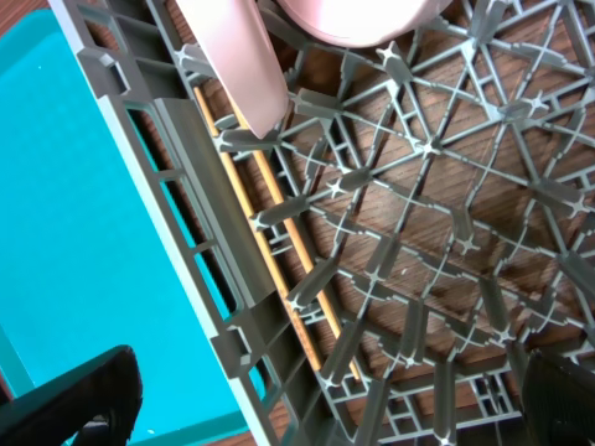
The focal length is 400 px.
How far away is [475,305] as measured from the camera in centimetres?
28.5

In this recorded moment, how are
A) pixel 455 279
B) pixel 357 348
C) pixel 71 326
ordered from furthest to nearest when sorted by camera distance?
pixel 71 326 → pixel 357 348 → pixel 455 279

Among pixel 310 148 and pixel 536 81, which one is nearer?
pixel 536 81

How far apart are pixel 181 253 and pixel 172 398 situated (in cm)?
22.3

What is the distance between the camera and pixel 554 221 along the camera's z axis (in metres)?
0.25

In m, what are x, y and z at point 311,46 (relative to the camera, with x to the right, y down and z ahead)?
(0.011, -0.125, 0.283)

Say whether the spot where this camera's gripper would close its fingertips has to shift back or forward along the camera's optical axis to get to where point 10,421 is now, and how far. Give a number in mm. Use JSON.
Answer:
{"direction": "back", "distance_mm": 31}

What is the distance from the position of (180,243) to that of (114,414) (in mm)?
173

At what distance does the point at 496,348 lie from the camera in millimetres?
286

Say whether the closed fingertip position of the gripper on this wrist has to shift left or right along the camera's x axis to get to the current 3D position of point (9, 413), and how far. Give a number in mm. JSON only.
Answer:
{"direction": "left", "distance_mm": 53}

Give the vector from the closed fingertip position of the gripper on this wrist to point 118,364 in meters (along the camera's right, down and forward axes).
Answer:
(-0.046, -0.004, -0.004)

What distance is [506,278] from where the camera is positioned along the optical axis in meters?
0.27

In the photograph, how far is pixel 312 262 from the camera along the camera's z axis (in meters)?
0.31

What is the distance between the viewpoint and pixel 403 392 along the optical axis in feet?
1.01

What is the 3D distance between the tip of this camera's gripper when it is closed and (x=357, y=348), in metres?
0.24

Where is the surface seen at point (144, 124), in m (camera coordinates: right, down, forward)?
(-0.130, -0.085, 0.355)

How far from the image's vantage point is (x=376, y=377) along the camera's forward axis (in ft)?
1.05

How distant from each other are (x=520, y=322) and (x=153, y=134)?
328 millimetres

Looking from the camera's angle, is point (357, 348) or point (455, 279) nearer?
point (455, 279)

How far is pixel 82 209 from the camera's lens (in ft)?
1.31

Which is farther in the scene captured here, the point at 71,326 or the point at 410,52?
the point at 71,326

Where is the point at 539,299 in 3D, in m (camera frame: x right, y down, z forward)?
(0.169, 0.053, 0.266)

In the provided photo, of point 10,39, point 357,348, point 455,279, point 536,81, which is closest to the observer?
point 536,81

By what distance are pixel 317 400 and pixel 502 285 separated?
0.574 ft

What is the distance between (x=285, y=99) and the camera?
21.2 centimetres

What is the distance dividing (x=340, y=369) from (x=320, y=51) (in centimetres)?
23.9
